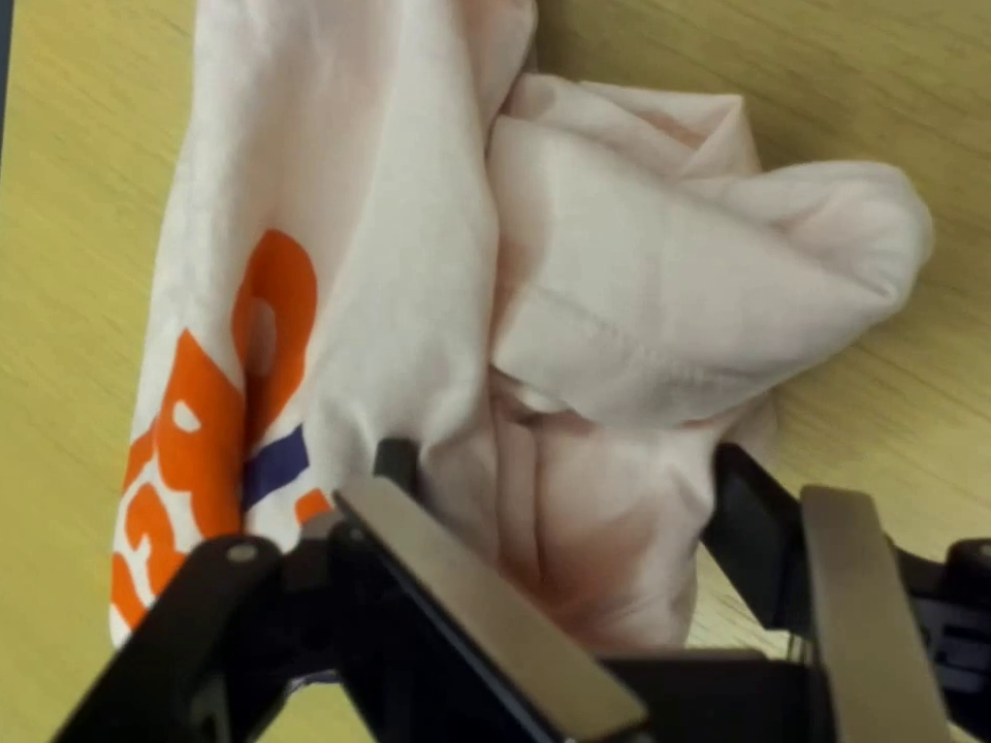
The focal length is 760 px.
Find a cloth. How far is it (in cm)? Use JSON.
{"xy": [496, 269], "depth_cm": 15.1}
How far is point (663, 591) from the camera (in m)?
0.155
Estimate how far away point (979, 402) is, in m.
0.167
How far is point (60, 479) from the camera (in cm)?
35.2
